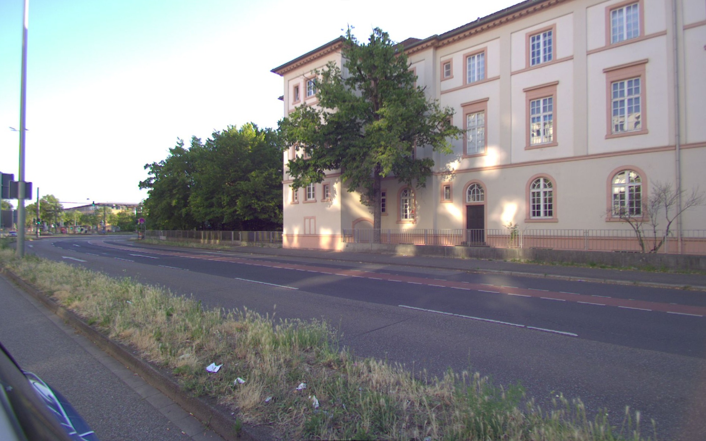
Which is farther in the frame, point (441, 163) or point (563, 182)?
point (441, 163)

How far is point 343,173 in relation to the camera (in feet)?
75.5

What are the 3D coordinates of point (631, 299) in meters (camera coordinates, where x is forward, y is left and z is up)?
(8.15, -6.31, -1.73)

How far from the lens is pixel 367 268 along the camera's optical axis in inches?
603

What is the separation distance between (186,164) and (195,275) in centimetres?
2825

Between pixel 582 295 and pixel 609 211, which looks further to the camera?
pixel 609 211

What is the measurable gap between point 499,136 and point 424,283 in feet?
43.6

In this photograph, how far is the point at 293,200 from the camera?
26.1m

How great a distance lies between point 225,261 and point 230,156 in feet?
53.9

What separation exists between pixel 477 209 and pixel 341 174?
8366 mm

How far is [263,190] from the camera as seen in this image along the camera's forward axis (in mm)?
30300

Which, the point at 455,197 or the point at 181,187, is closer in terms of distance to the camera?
the point at 455,197

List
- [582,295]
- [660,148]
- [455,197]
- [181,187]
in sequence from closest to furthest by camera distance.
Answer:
1. [582,295]
2. [660,148]
3. [455,197]
4. [181,187]

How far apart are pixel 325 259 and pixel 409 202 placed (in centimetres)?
780

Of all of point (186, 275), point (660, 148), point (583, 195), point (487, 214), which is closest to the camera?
point (186, 275)

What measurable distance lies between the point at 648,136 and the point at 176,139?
44928mm

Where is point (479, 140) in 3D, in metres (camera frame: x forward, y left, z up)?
(21.50, -7.75, 4.48)

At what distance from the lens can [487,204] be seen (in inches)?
816

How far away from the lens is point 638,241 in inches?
635

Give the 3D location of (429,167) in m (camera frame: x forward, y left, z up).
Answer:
(22.78, -5.08, 3.14)

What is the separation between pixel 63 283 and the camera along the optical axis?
27.4ft

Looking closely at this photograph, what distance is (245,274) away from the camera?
12093 mm

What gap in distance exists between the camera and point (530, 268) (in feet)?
45.1
